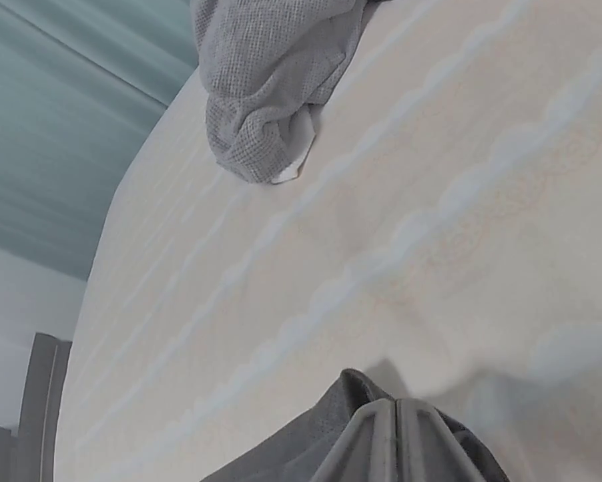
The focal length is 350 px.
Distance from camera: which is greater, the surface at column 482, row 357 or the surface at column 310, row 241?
the surface at column 310, row 241
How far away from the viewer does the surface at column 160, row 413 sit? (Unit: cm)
29.2 centimetres
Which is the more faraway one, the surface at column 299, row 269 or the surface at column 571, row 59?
the surface at column 299, row 269
